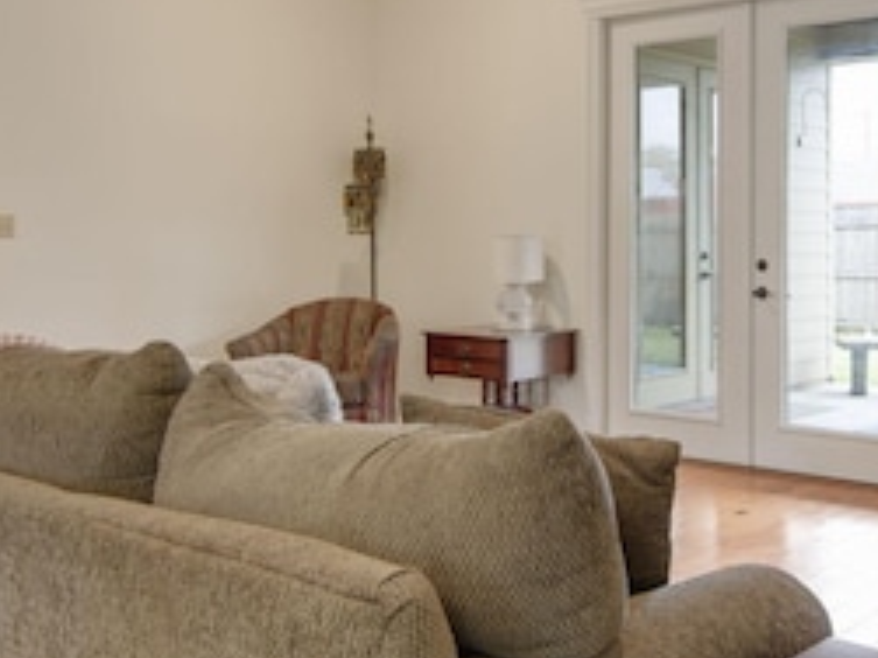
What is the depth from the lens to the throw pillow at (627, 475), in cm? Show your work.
Edges: (400, 415), (680, 465)
Real size across the view ≈ 39.3 cm
Apparent size = √((680 - 400)² + (465 - 415)²) = 284 px
Focal length ≈ 1170 px
Depth = focal length · real size / apparent size = 1170 · 39.3 / 284 = 161.9 cm
